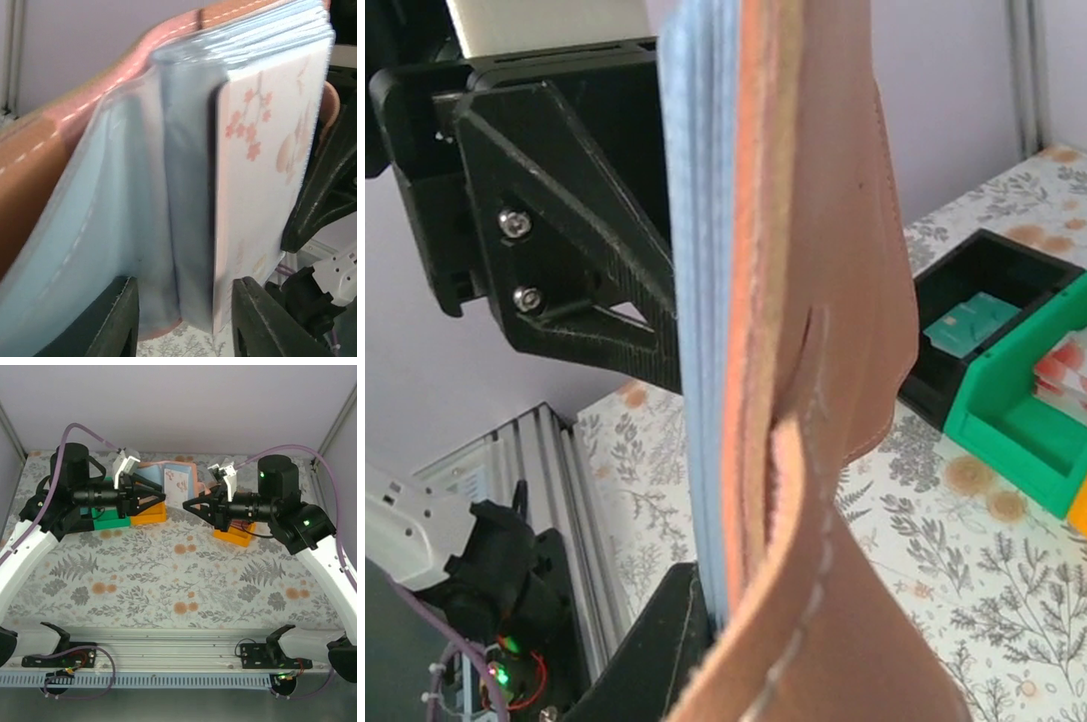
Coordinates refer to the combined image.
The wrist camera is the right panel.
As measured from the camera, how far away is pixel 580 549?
0.644 meters

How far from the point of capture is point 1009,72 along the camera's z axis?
2.590ft

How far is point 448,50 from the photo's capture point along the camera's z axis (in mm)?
213

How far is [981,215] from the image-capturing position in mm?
773

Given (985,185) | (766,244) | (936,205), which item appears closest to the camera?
(766,244)

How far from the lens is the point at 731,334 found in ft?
0.242

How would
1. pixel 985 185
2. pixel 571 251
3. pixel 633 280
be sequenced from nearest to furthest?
pixel 633 280
pixel 571 251
pixel 985 185

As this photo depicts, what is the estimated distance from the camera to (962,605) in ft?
1.533

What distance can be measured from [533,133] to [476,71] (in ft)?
0.095

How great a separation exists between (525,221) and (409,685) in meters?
0.100

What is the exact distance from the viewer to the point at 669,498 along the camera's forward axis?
64.7cm

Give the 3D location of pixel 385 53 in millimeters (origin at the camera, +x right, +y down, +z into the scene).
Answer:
(-115, -104, 220)

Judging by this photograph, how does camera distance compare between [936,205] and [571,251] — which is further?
[936,205]

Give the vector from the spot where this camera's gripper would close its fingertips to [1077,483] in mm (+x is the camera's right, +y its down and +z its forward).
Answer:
(241, 51, 347)

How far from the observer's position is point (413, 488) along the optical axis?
1.553 feet

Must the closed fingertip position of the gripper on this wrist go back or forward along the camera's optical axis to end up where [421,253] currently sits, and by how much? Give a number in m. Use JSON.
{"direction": "forward", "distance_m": 0.076}

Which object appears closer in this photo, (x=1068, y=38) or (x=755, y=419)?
(x=755, y=419)

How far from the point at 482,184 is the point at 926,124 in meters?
0.758

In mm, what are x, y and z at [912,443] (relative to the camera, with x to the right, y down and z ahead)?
(170, 74, 582)

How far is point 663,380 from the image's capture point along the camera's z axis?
143mm

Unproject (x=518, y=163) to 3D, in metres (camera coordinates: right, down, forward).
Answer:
(-0.043, -0.041, 0.135)

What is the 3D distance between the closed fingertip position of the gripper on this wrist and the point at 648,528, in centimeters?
55.7

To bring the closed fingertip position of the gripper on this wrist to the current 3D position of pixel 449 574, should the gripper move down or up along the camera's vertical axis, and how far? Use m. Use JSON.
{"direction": "down", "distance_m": 0.121}

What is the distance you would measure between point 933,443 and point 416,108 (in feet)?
1.682

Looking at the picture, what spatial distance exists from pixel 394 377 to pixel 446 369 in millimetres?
56

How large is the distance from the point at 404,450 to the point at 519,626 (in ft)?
1.194

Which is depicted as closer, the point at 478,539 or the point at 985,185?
the point at 478,539
